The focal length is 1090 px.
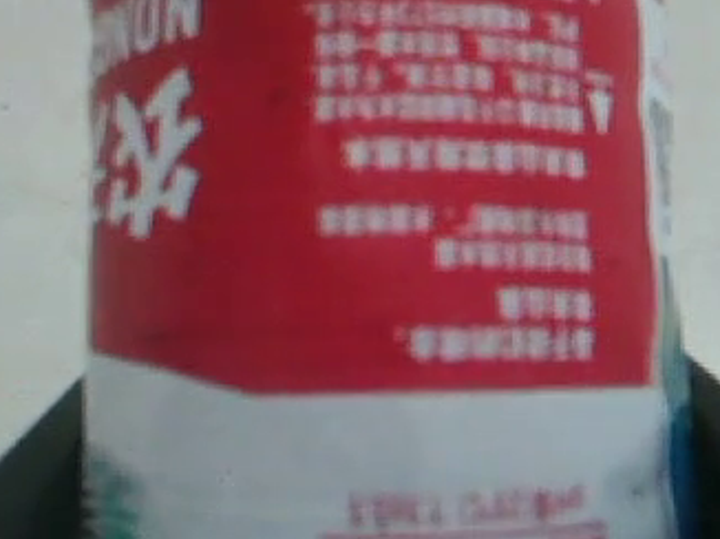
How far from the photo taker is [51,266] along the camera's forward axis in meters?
0.261

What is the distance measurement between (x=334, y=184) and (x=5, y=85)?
17.0 cm

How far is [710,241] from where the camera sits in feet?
1.115

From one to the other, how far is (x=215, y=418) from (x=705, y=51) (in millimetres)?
241

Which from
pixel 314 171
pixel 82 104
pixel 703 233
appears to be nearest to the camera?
pixel 314 171

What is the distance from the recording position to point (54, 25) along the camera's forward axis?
8.67 inches

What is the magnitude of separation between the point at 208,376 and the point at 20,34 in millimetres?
162

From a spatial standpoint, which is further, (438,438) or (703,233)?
(703,233)

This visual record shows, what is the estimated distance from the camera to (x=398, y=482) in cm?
7.6

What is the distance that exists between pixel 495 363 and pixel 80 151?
18.4 centimetres

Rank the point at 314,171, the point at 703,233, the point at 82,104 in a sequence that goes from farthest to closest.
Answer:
1. the point at 703,233
2. the point at 82,104
3. the point at 314,171

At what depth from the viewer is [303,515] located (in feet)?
0.253

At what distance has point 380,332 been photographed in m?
0.075

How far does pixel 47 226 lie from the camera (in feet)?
0.830

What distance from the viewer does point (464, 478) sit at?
7.7cm

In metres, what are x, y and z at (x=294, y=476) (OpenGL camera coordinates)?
(-0.004, -0.014, -0.077)

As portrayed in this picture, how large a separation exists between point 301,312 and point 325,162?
0.034 ft

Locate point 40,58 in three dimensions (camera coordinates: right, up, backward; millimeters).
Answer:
(-66, 44, -224)

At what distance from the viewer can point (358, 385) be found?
0.248 feet

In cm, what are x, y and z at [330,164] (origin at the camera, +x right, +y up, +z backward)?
(-0.2, 0.7, -7.5)

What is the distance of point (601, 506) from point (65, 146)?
185 millimetres

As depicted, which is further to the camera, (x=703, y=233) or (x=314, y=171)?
(x=703, y=233)
